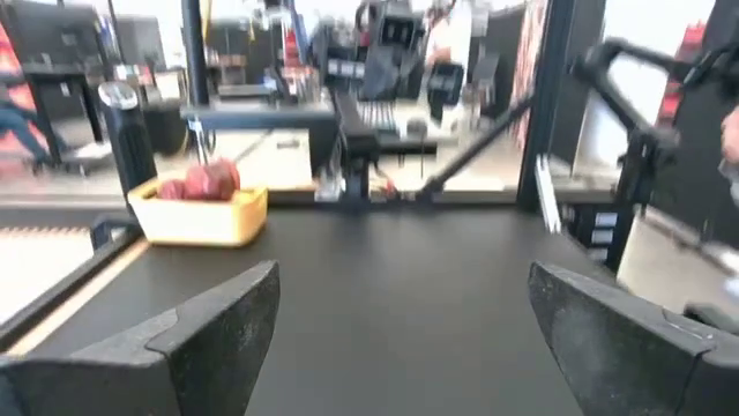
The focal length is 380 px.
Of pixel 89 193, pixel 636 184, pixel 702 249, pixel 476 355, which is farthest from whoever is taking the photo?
pixel 89 193

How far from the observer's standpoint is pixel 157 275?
53.6cm

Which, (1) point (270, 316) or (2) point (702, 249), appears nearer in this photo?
(1) point (270, 316)

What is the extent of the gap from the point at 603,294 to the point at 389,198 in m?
0.703

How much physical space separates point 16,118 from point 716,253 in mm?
5527

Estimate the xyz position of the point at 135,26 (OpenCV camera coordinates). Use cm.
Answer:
(-244.1, -191.2, 380.6)

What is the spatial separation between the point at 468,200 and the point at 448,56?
1.178 feet

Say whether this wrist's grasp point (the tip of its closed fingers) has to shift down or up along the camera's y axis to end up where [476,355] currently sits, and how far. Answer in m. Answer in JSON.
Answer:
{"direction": "down", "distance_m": 0.138}

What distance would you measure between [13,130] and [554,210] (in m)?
4.481

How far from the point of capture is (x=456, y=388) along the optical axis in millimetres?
366

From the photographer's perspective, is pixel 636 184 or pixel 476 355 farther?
pixel 636 184

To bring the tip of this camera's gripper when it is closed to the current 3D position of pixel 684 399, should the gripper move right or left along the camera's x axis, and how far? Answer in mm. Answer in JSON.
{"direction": "right", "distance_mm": 40}

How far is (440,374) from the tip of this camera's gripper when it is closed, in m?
0.316

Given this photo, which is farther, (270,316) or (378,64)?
(378,64)

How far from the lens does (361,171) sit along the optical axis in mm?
761

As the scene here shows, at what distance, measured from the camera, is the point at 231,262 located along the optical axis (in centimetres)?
57.0

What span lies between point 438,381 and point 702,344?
1.135ft

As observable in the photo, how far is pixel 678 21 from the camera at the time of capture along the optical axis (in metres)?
2.659

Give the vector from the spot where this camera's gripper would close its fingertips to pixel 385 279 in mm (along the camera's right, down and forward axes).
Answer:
(8, 78, 433)

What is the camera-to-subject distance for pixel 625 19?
10.061ft

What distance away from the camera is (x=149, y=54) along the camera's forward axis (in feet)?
12.871

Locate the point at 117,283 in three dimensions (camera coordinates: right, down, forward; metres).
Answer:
(-0.354, 0.099, 0.513)

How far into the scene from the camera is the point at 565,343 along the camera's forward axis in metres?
0.090

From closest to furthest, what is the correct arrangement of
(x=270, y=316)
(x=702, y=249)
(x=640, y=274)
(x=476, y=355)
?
1. (x=270, y=316)
2. (x=476, y=355)
3. (x=640, y=274)
4. (x=702, y=249)

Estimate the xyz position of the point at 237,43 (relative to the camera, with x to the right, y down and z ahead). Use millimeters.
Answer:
(-1422, -1767, 3898)

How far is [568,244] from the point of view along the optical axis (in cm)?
64.4

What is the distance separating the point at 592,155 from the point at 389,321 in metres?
3.673
